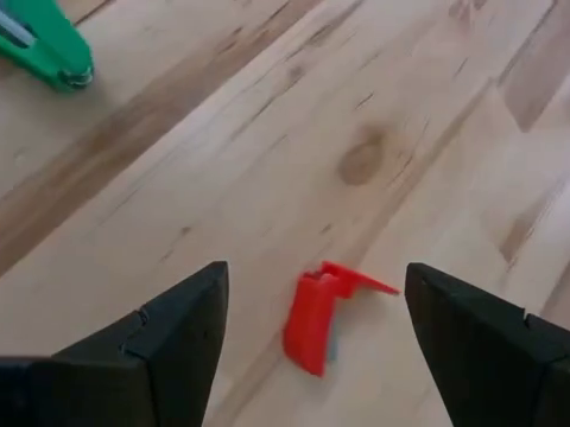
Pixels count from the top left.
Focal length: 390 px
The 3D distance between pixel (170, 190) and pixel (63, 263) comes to 43 mm.
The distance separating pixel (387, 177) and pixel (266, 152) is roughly 64 mm.
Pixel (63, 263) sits 125 mm from the camera.
